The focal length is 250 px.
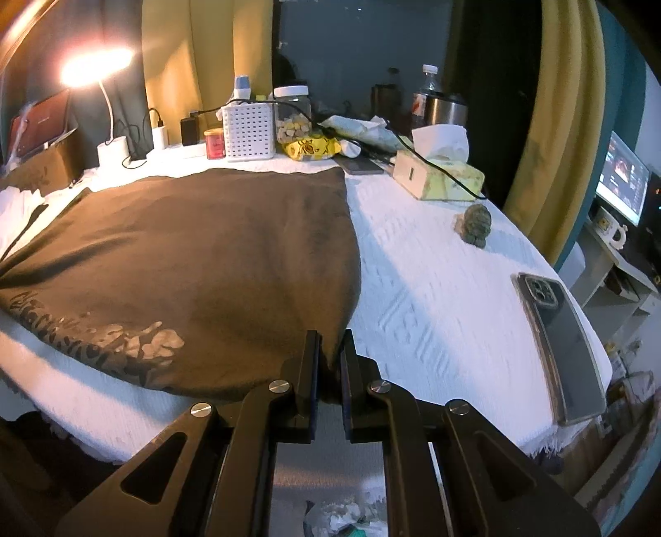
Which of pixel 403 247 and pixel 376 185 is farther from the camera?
pixel 376 185

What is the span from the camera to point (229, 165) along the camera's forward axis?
1.404 feet

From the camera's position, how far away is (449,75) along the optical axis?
2.056ft

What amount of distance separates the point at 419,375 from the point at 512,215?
554 millimetres

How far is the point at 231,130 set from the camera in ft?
1.304

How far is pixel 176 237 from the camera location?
0.712 feet

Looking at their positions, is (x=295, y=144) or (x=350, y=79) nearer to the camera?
(x=295, y=144)

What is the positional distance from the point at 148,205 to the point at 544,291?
469 millimetres

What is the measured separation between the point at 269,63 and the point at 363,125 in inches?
9.42

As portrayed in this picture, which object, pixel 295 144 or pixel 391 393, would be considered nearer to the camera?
pixel 391 393

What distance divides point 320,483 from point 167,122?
689 mm

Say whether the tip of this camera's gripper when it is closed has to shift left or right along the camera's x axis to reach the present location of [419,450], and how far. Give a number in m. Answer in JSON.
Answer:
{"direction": "right", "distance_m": 0.022}

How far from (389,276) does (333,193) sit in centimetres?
12.9

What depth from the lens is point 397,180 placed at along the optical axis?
0.376m

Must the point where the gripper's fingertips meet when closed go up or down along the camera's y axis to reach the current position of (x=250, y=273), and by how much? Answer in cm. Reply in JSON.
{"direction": "up", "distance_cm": 3.4}

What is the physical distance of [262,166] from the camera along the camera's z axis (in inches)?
16.21

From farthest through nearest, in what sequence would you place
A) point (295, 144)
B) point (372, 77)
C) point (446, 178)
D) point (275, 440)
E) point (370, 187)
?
point (372, 77), point (295, 144), point (370, 187), point (446, 178), point (275, 440)

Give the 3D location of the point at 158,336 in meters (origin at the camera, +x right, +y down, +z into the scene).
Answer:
(-0.116, 0.046, 0.143)

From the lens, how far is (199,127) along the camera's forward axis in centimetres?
46.0

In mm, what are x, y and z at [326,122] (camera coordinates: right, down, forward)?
(-2, -268, 409)

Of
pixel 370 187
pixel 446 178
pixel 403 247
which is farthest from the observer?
pixel 370 187

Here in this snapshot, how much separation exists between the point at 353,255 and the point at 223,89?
1.762ft

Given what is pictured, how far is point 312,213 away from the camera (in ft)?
0.801

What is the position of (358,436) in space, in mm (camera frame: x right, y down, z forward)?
(9, 50, 64)

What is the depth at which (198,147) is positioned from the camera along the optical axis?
18.44 inches

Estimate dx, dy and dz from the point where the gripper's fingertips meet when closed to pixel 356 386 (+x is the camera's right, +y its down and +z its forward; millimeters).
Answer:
(9, 3, -49)

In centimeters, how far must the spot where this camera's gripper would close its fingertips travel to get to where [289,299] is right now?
4.7
